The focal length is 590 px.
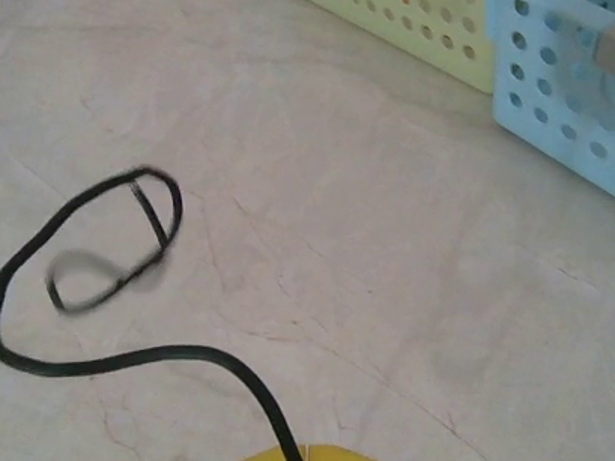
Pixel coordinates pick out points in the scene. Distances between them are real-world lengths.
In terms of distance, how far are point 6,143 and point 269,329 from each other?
23.1cm

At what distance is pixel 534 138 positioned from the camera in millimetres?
268

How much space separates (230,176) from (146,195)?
0.05 meters

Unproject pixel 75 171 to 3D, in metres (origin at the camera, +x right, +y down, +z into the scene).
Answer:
(-0.131, -0.033, 0.333)

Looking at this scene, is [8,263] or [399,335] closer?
[399,335]

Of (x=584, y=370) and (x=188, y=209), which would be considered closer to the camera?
(x=584, y=370)

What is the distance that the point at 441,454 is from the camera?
0.20 m

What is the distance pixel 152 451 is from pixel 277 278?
0.09 metres

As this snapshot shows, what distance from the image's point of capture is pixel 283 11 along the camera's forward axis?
398mm

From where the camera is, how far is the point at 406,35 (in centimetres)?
32.8

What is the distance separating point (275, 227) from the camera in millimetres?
279

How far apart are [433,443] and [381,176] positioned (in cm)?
13.1

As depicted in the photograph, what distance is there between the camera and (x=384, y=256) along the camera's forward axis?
10.08 inches

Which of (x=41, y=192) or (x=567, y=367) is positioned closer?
(x=567, y=367)

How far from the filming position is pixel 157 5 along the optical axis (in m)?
0.44

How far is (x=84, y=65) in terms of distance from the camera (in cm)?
40.6

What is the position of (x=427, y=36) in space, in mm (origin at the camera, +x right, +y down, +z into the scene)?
(63, -101, 314)
